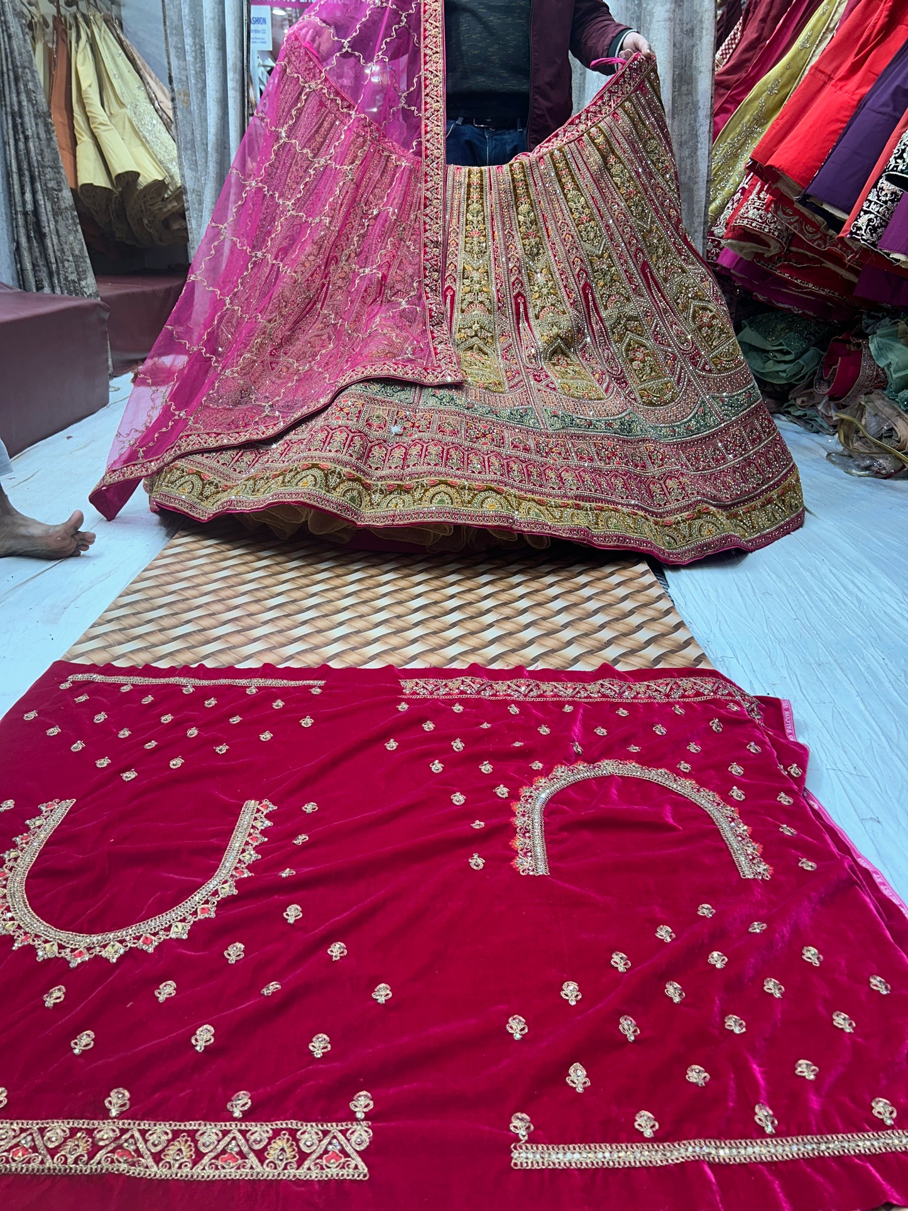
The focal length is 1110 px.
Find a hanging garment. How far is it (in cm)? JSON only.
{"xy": [519, 321], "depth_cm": 211.0}
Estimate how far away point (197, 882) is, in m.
1.192
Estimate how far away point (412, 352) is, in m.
1.980
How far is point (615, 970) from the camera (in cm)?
111.4
